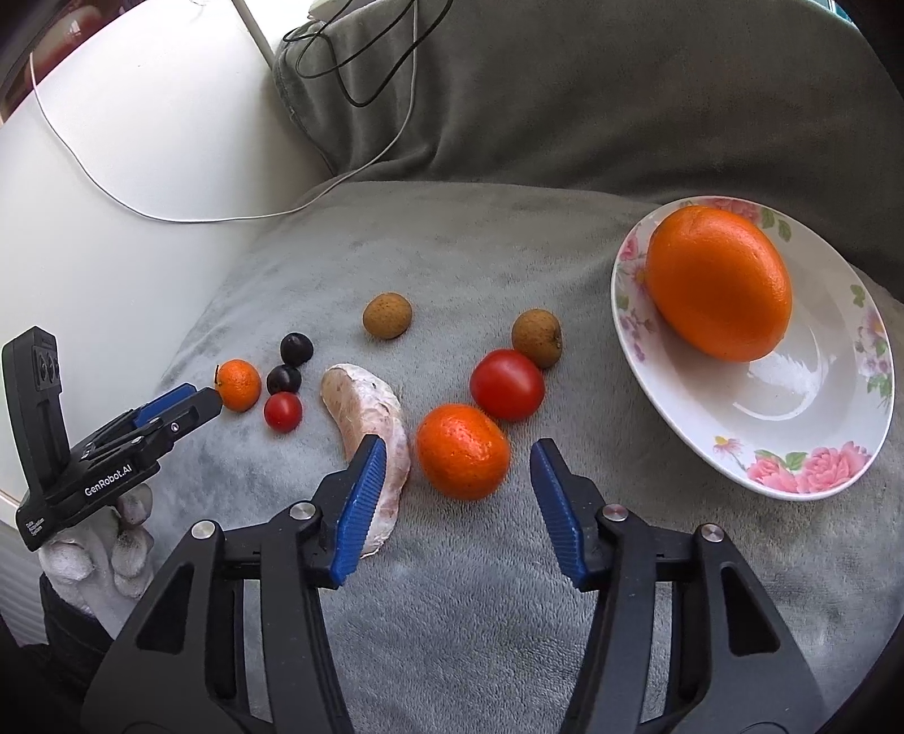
Input: Which should a helper touch first if told to work through the objects from left to right in this photo, the peeled pomelo segment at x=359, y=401 or the red tomato at x=507, y=383?
Output: the peeled pomelo segment
Input: If the red tomato at x=507, y=383 shifted slightly right in the frame, would the horizontal distance between the red tomato at x=507, y=383 and the peeled pomelo segment shrink?
Output: no
